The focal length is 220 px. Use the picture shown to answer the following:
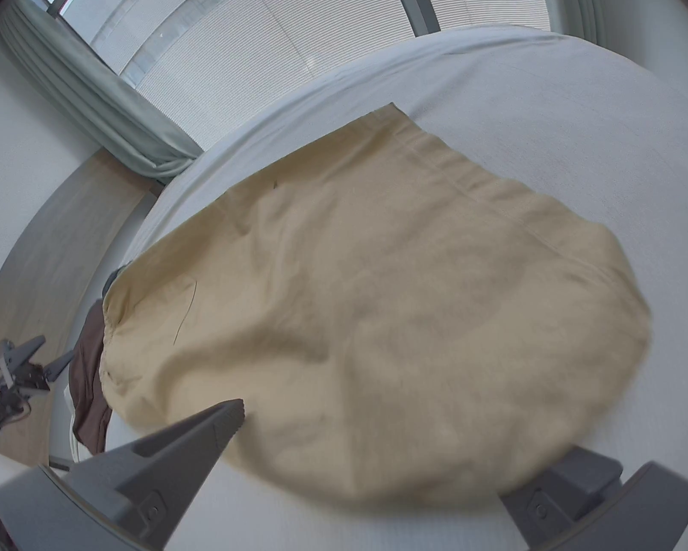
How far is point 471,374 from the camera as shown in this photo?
0.075 meters

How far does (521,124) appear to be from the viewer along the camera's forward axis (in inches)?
5.16

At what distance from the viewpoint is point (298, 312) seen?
0.421 ft

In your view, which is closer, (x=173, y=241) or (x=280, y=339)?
(x=280, y=339)

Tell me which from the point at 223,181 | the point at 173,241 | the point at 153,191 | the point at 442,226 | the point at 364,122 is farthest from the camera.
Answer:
the point at 153,191

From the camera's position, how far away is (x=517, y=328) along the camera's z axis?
0.077 metres

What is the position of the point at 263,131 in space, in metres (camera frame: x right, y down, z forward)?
(-0.193, -0.348, 0.469)

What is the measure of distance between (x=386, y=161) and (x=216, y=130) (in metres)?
1.313

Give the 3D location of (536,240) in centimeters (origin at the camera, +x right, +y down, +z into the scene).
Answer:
(9.7, -2.0, 9.0)

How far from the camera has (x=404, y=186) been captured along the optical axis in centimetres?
15.0

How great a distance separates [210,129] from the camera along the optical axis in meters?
0.990

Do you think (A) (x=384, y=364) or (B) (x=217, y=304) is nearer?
(A) (x=384, y=364)

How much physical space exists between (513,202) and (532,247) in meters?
0.032

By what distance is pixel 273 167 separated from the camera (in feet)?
0.655

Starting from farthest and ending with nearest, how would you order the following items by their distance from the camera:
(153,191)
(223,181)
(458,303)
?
(153,191), (223,181), (458,303)

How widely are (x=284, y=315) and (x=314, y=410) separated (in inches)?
2.29

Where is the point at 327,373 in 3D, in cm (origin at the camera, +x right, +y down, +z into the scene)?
(-0.8, 4.9, 10.5)

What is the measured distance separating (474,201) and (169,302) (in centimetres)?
30.2

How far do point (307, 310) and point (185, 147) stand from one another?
139.0 cm

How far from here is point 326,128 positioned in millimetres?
283

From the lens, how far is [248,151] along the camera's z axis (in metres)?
0.420

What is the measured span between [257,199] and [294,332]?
0.147 meters

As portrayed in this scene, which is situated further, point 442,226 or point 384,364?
point 442,226
